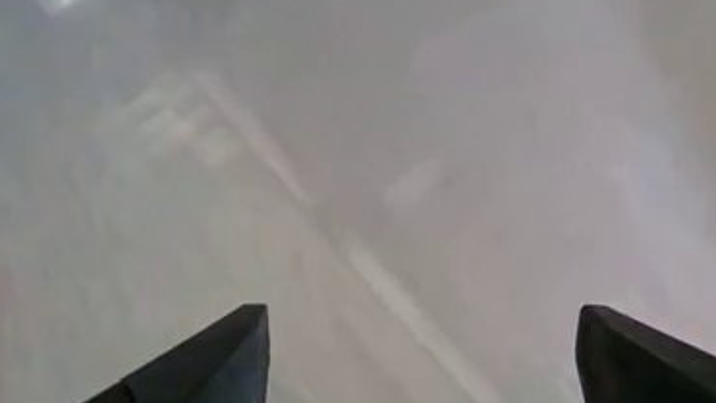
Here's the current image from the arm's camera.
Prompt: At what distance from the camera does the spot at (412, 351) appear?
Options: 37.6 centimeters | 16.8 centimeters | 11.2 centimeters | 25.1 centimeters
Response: 25.1 centimeters

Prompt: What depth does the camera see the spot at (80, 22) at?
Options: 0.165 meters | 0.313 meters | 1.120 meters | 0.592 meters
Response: 0.313 meters

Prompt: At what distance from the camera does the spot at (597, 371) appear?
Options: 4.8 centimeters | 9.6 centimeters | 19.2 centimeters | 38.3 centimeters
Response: 9.6 centimeters

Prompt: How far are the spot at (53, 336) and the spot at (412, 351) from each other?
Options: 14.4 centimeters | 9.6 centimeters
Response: 14.4 centimeters

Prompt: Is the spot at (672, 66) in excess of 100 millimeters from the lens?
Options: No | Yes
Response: Yes

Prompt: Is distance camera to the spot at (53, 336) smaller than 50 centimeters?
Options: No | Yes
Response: Yes

